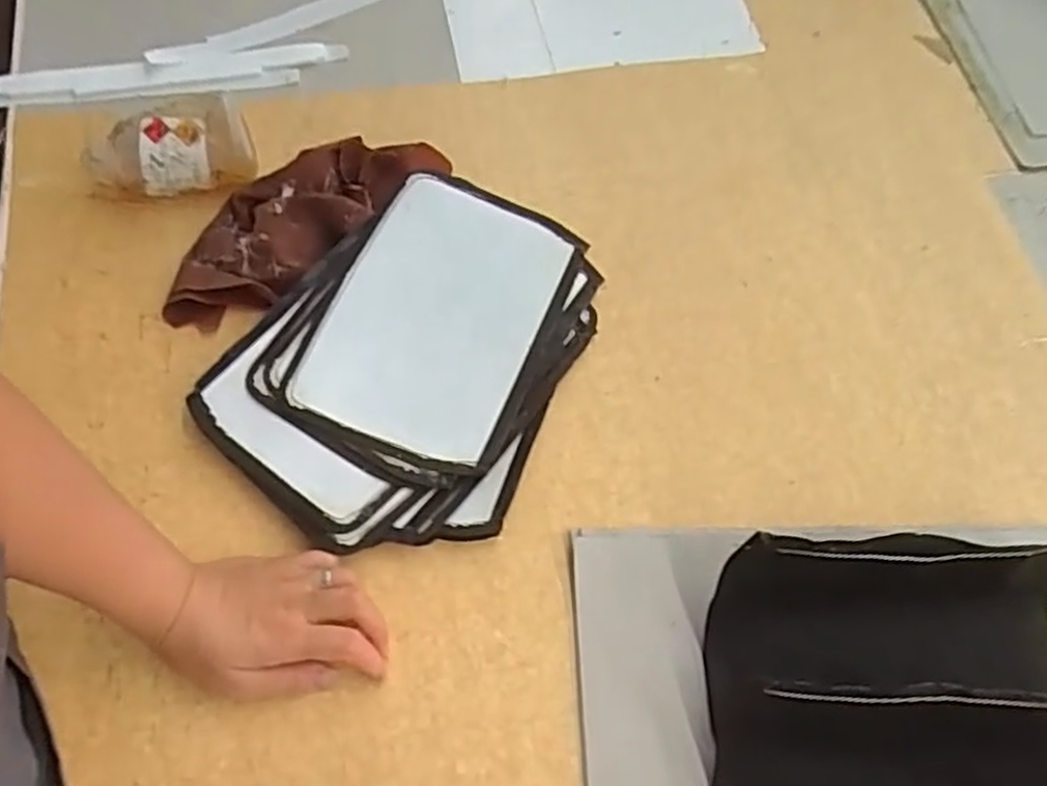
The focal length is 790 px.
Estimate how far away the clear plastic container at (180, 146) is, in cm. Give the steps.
Opposite edges: (82, 162), (249, 133)
Physical span: about 12.9 cm
Span in pixels = sqrt((249 - 82)^2 + (162 - 133)^2) = 169 px
Distance = focal length * physical span / span in pixels = 790 * 12.9 / 169 = 60.3 cm
